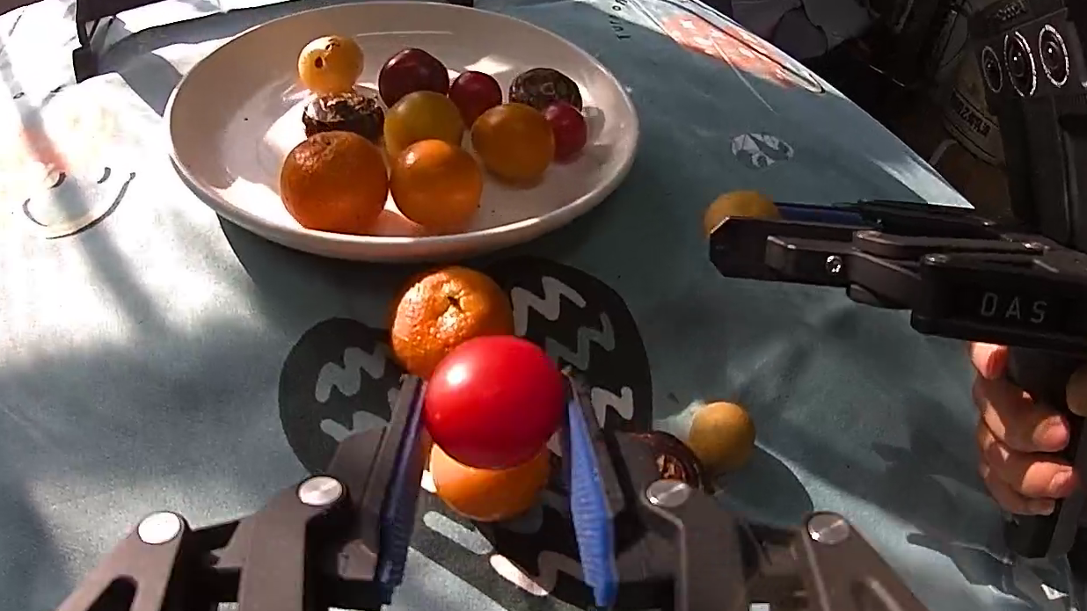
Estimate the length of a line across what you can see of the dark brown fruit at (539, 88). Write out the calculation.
Actual size ≈ 4.1 cm
Opposite edges: (510, 88), (579, 89)
Size in the image = √((579 - 510)² + (89 - 88)²) = 69 px
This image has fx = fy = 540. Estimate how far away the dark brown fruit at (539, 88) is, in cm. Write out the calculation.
Depth = focal length × actual size / size in the image = 540 × 4.1 / 69 = 32.1 cm
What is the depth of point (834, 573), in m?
0.06
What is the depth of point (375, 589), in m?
0.07
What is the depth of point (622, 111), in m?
0.29
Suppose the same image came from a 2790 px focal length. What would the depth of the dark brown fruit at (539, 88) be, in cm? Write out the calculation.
Depth = focal length × actual size / size in the image = 2790 × 4.1 / 69 = 165.8 cm
